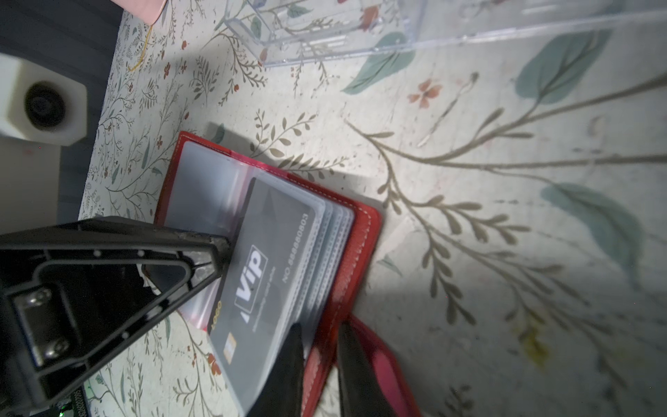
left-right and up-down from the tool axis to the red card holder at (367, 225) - 1.7cm right; 3.9cm up
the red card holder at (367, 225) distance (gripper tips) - 4.6cm
